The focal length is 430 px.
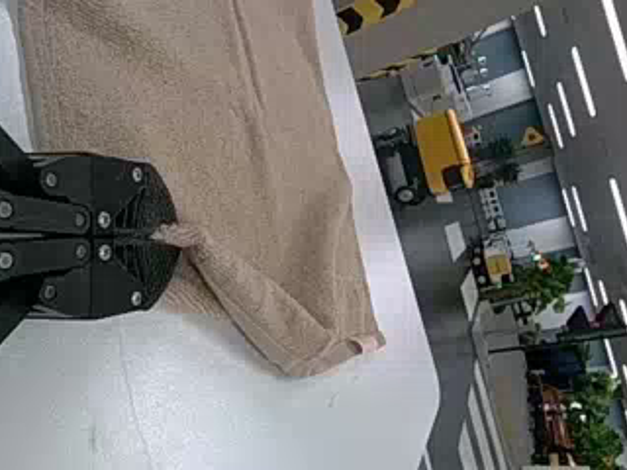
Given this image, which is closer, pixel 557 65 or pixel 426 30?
pixel 426 30

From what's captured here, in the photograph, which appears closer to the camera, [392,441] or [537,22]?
[392,441]

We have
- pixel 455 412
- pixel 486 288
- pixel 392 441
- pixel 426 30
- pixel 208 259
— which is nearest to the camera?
pixel 208 259

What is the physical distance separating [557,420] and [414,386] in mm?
12341

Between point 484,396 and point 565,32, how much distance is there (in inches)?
262.52

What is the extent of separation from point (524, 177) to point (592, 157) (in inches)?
225.98

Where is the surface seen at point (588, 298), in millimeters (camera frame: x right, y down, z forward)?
(8555, 1981, 12968)

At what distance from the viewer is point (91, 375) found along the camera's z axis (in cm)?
20.8

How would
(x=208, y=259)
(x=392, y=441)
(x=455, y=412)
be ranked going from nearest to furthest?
(x=208, y=259) → (x=392, y=441) → (x=455, y=412)

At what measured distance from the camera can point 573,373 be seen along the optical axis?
39.673 ft

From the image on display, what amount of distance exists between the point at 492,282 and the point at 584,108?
3706mm

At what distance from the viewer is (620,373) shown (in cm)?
1144.9

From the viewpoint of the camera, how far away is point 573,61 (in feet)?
25.482

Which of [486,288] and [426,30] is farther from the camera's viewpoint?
[486,288]

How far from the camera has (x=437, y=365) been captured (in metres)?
4.000

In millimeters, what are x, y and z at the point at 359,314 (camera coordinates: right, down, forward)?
(46, 79, 425)

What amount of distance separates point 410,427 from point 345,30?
2.078 metres

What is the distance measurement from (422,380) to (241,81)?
1.391 feet

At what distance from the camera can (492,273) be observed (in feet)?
26.848

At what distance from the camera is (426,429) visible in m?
0.508

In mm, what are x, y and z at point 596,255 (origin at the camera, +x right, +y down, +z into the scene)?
(7321, 532, 10781)

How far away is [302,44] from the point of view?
0.443 m

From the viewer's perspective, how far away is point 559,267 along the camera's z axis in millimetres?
8575
